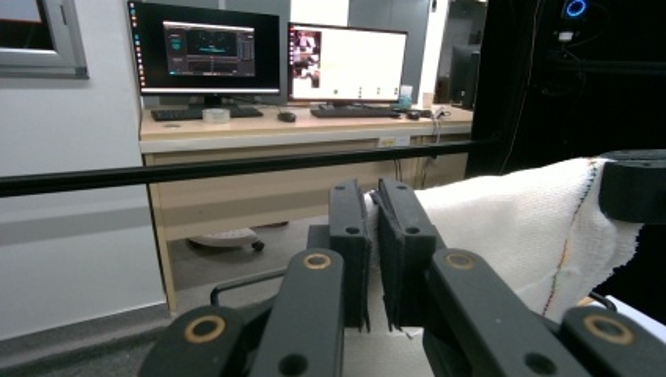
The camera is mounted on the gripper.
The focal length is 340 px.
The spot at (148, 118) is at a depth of 1.30 m.
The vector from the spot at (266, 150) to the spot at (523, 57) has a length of 1.03 m.
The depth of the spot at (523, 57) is 1.27 m.
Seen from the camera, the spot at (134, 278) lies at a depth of 1.23 m.
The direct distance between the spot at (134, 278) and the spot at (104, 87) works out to 0.67 m.
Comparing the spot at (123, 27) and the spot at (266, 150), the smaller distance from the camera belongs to the spot at (123, 27).
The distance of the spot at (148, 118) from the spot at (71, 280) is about 0.62 m.
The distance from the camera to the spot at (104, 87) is 1.00 m.
